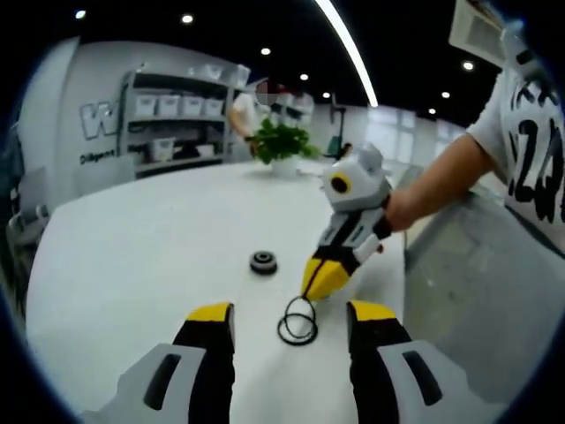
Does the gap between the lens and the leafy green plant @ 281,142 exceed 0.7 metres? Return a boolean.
True
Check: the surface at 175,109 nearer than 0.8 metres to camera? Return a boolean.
False
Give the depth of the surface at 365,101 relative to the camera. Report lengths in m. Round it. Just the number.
4.39
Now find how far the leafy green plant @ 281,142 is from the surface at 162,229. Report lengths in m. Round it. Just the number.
0.69
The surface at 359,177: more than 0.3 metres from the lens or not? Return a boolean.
False
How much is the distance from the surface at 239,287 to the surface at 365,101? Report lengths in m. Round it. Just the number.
5.87
